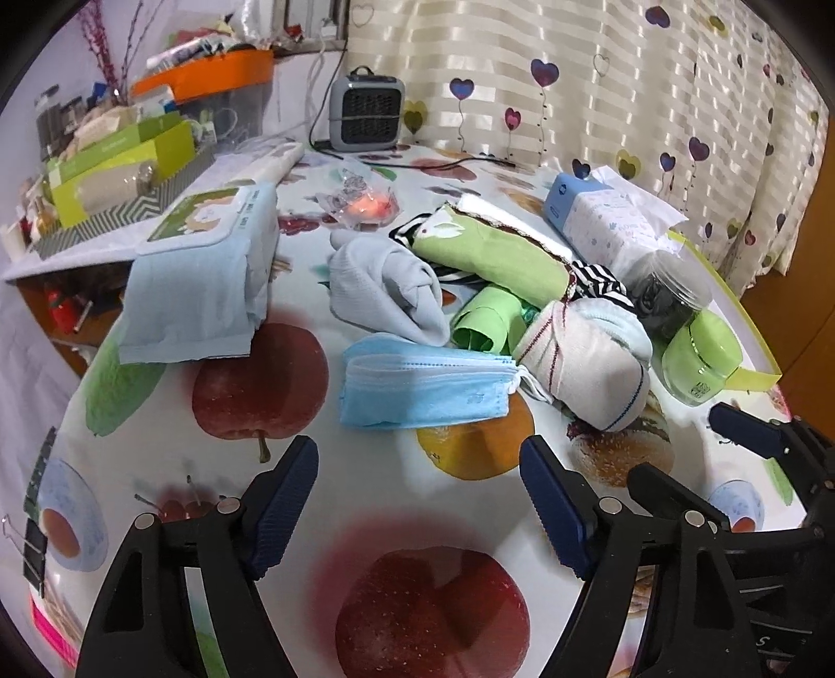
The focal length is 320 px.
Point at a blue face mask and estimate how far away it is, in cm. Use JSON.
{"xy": [398, 382], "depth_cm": 13.4}
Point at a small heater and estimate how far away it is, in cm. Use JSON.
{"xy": [366, 102], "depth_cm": 37.1}
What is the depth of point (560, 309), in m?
0.152
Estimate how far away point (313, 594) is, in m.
0.101
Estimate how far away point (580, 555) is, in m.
0.061
